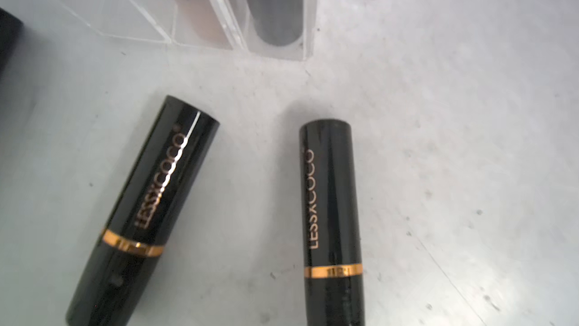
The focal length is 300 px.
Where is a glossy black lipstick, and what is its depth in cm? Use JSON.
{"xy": [330, 219], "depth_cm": 9.6}
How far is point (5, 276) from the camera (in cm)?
11.0
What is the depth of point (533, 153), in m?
0.13
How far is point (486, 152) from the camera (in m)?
0.13
